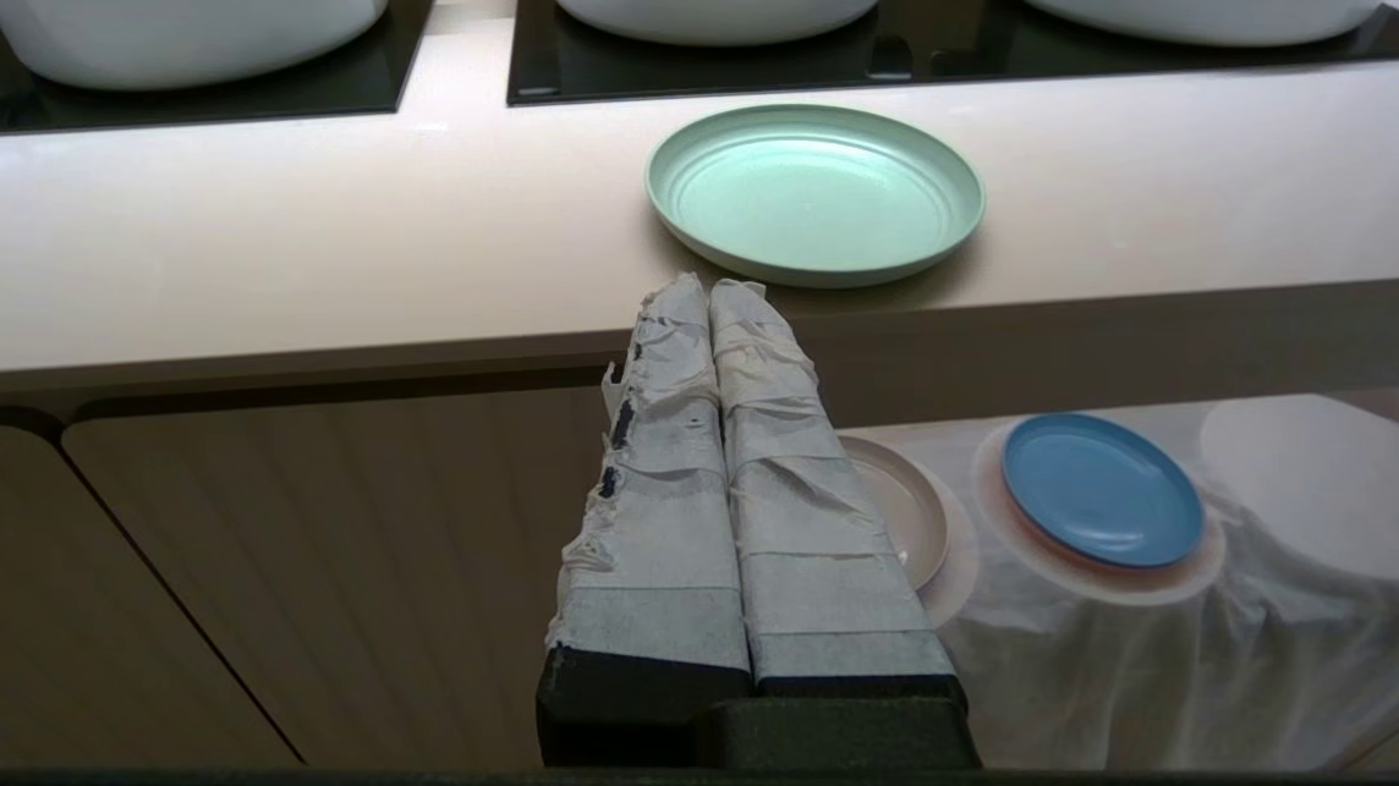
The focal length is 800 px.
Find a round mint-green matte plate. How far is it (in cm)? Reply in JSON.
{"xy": [811, 194], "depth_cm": 51.3}
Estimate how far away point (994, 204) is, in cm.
50.6
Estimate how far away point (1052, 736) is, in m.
0.76
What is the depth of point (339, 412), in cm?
43.1
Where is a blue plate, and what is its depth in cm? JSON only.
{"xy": [1098, 488], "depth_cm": 84.6}
